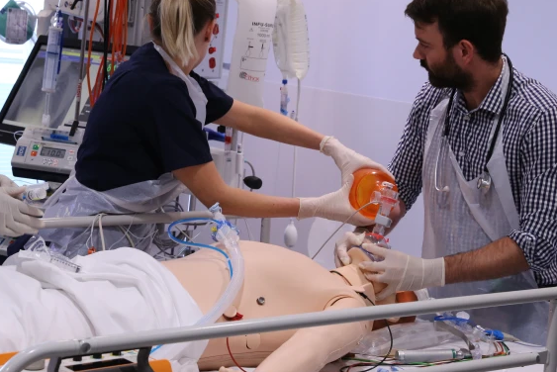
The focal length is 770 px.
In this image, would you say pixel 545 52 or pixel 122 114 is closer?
pixel 122 114

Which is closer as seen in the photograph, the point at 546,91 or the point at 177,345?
the point at 177,345

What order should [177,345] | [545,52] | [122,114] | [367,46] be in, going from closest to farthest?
[177,345], [122,114], [545,52], [367,46]

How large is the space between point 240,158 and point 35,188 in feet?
3.88

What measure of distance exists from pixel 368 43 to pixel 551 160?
1.96 m

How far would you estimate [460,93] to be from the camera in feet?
8.17

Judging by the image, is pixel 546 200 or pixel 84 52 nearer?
pixel 546 200

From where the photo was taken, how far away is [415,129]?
268 cm

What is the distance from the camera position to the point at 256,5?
10.9 feet

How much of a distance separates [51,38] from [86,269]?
185 centimetres

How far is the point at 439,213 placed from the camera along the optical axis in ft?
8.41

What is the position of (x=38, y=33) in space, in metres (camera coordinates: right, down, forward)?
(-1.27, -0.80, 3.99)

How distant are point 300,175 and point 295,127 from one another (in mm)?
1982

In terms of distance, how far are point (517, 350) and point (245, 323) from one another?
4.03 feet

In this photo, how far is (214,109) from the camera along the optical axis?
105 inches

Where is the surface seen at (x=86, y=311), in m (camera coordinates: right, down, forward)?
(-0.42, 0.27, 1.69)

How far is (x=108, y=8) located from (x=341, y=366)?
7.04 feet

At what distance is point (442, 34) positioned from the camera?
7.87 feet

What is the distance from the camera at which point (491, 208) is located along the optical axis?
242 cm

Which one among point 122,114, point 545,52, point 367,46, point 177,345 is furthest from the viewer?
point 367,46

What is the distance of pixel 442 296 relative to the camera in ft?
8.55

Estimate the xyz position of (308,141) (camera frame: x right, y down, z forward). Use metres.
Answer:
(0.11, -0.16, 2.76)

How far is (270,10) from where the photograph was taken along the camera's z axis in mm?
3340
